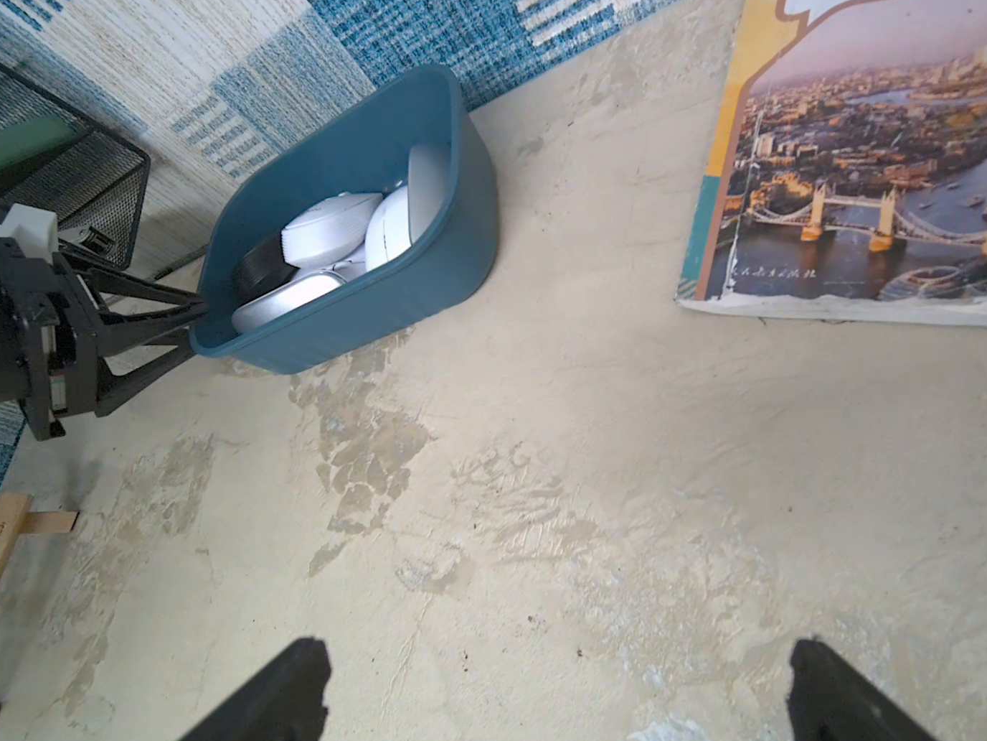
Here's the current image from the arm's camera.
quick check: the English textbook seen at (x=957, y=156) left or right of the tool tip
Looks like right.
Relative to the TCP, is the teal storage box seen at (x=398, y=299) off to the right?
No.
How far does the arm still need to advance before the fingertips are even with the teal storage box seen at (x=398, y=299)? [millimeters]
About 254 mm along the axis.
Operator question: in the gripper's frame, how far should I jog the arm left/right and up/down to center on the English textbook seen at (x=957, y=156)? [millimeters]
Move the gripper 175 mm right and 81 mm up.
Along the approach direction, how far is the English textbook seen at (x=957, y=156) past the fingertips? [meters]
0.175 m forward.
